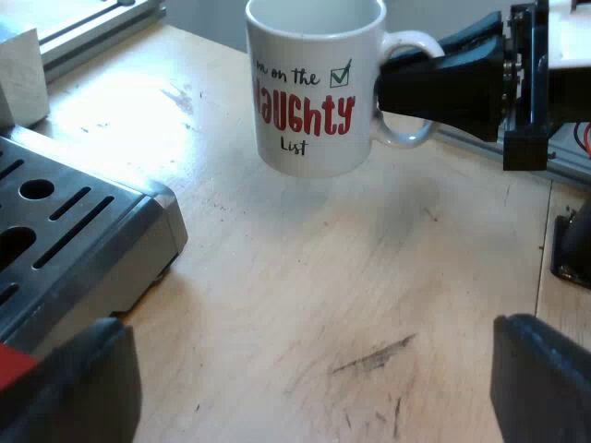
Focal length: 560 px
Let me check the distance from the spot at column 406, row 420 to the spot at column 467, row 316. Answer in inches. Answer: 4.0
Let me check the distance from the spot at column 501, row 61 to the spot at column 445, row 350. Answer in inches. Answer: 7.3
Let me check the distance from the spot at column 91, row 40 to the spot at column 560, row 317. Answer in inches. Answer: 19.2
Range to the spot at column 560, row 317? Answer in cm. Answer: 41.1
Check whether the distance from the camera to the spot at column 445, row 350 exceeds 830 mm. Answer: no
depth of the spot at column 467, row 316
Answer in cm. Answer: 39.6
